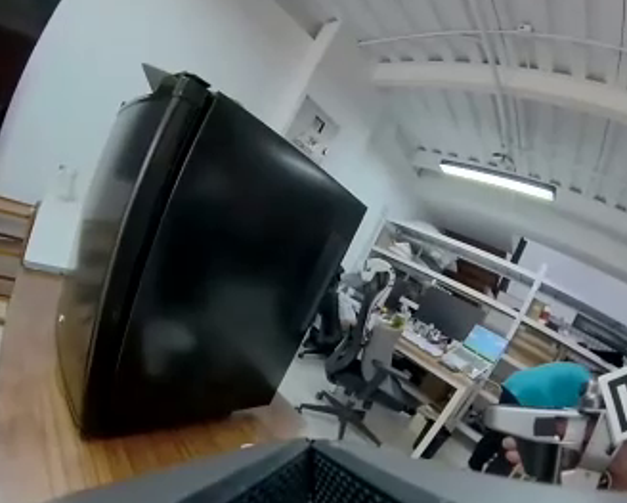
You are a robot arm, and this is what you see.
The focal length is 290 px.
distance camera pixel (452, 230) Looks like 5.08 m.
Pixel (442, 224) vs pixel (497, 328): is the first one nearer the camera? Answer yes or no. no
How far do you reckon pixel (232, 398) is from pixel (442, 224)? I get 5.31 m.
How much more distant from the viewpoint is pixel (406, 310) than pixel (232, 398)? Pixel (406, 310) is farther by 2.32 m.
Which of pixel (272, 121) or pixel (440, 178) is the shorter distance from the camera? Pixel (272, 121), I think.
